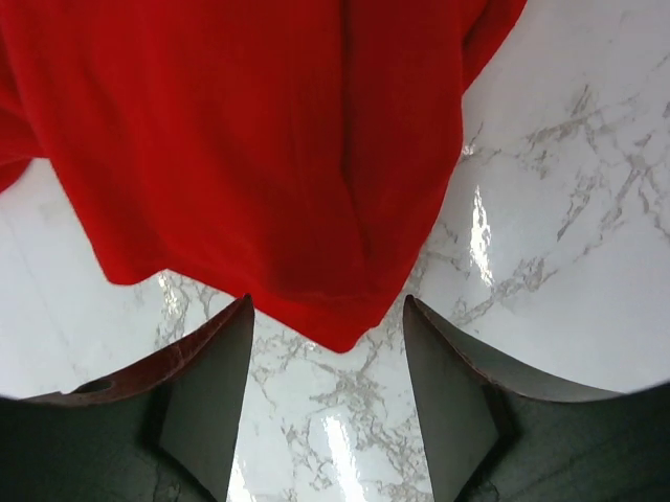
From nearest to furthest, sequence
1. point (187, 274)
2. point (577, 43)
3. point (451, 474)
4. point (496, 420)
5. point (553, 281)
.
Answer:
1. point (496, 420)
2. point (451, 474)
3. point (577, 43)
4. point (553, 281)
5. point (187, 274)

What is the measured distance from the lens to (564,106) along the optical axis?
140 mm

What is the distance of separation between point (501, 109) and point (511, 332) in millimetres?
88

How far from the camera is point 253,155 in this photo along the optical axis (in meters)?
0.117

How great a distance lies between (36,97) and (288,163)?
0.265 feet

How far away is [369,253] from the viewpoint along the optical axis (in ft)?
0.468

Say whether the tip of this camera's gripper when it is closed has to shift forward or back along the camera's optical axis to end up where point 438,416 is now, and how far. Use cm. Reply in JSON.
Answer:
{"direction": "back", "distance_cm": 4.7}

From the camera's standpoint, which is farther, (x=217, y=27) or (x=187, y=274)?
(x=187, y=274)

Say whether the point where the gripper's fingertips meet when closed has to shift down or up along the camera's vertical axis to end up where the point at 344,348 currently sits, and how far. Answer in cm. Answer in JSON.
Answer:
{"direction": "down", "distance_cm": 2.0}

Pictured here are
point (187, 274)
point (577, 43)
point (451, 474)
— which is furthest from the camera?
point (187, 274)

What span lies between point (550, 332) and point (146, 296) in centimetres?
18.1

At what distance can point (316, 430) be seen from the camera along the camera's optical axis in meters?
0.202

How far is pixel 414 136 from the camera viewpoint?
12.1 cm

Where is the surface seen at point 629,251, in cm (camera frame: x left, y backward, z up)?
(-11.1, -15.1, 0.0)

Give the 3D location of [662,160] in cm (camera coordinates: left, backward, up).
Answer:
(-11.4, -14.0, 3.2)

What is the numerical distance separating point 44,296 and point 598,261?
25.5cm

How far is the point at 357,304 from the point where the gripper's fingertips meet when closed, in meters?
0.018

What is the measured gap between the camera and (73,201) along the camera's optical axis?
14.1 cm

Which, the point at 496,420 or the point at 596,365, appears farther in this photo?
the point at 596,365

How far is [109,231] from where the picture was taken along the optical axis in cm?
14.9

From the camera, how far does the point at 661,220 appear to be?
0.478ft

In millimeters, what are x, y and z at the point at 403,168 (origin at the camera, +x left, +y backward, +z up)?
(-22, -126, 26)

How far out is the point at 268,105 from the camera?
4.25 inches

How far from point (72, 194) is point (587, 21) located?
0.181 metres

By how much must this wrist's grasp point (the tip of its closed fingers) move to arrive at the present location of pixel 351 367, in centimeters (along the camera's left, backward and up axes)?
(-1.0, -3.9, -3.2)

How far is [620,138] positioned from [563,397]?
11.8 cm

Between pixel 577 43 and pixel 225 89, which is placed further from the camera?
pixel 577 43
